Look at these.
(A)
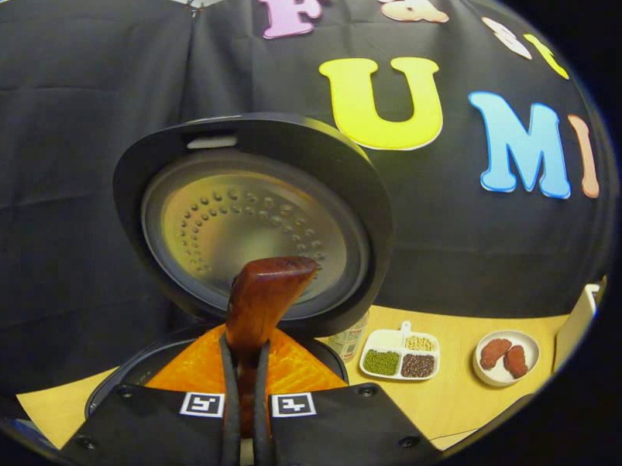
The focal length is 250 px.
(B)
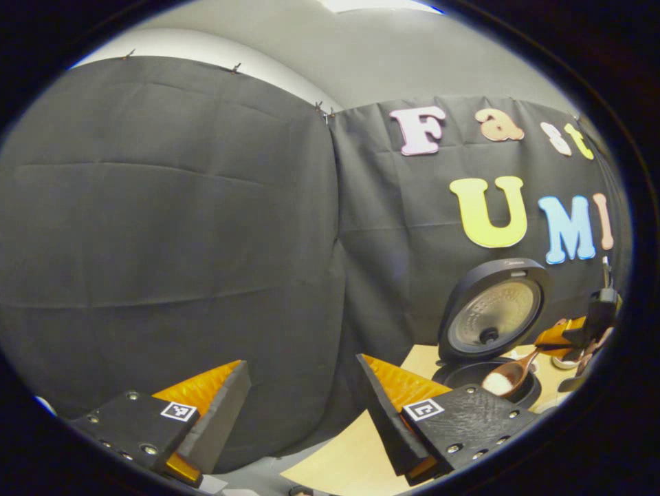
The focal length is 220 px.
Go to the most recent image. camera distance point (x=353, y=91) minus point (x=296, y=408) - 56 in
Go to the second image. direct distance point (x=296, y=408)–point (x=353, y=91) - 131 in
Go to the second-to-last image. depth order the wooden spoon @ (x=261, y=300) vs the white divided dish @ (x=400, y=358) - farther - the white divided dish
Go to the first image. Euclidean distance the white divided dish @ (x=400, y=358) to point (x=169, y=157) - 21 in
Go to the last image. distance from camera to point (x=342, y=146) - 42 in
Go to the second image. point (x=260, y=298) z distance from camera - 25 in
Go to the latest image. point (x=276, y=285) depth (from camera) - 28 in
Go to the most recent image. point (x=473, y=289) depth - 12 in
